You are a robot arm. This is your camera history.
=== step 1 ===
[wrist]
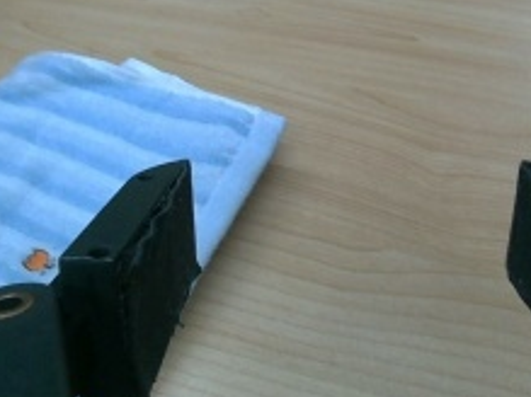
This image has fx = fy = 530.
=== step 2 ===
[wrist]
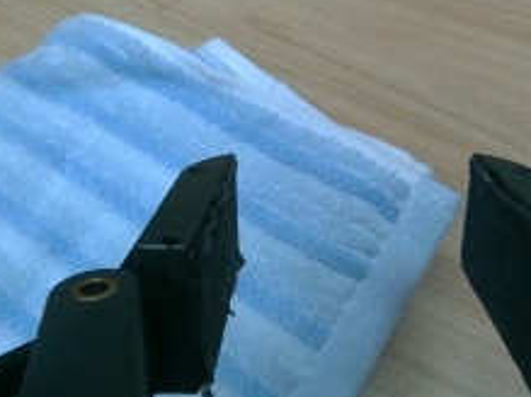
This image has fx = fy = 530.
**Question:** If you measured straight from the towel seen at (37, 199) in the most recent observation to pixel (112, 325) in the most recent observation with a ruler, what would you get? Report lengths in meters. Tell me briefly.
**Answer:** Around 0.095 m, point to point.

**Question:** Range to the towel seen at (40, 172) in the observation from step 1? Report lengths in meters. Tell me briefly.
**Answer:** 0.219 m from the camera.

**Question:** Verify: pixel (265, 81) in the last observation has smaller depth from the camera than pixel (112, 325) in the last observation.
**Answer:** Nope

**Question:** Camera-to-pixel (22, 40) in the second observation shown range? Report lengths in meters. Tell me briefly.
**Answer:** Close to 0.205 m.

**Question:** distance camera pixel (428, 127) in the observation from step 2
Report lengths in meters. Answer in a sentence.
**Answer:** Pixel (428, 127) in the observation from step 2 sits about 0.175 m away.

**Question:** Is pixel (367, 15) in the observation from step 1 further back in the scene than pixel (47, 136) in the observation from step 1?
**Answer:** Yep

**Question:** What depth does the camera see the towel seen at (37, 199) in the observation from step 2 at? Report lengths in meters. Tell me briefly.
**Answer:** Estimated at 0.147 m.

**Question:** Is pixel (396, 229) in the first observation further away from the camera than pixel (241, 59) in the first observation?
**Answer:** Nope

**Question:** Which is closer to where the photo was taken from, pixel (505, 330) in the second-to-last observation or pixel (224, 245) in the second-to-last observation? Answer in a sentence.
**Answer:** It's pixel (505, 330) in the second-to-last observation.

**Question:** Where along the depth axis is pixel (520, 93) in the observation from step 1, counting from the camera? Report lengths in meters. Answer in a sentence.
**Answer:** That's 0.265 m.

